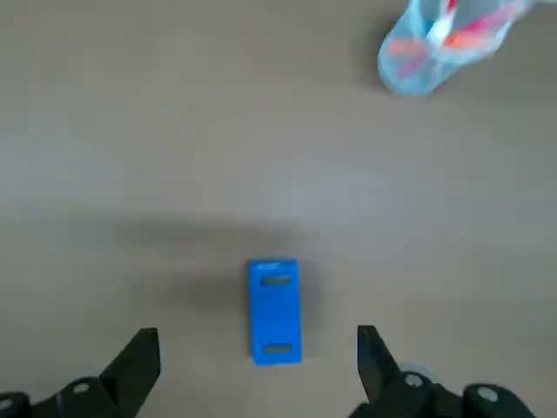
| the eraser sideways distance from gripper | Right by 4 mm. |
| the eraser forward distance from tips along the tool axis | 189 mm. |
